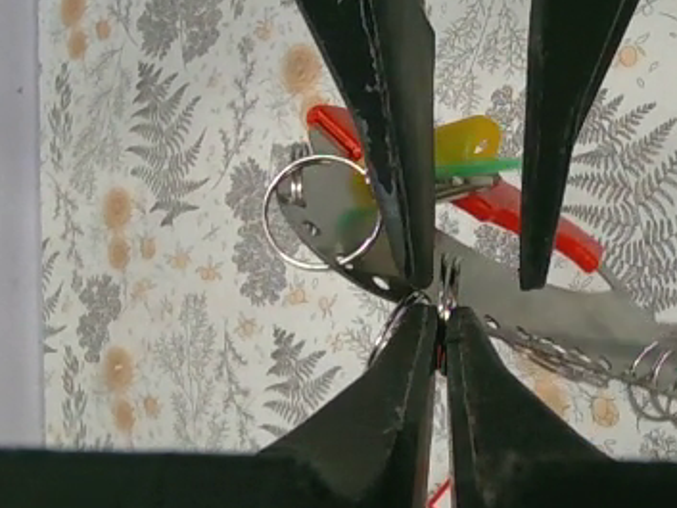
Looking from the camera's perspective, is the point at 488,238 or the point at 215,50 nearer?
the point at 488,238

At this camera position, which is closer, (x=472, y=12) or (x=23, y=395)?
(x=472, y=12)

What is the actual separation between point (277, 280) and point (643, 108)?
1.020 ft

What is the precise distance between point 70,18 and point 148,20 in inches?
4.60

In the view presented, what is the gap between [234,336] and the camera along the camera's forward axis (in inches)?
24.95

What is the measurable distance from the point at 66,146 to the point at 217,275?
24.0cm

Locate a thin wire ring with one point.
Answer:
(390, 326)

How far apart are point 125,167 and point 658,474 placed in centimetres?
72.1

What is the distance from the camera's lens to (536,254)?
0.441ft

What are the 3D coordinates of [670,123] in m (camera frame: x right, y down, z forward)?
(0.201, -0.079, 0.427)

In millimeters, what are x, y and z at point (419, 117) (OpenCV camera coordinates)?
(15, -26, 138)

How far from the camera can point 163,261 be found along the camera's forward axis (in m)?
0.69

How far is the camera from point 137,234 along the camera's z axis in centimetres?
70.6

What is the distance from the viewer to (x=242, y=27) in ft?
2.08

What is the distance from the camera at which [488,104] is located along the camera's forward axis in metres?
0.50

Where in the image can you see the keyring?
(599, 313)

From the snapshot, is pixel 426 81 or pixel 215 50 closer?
pixel 426 81

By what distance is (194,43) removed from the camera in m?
0.67

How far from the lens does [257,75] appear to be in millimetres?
624
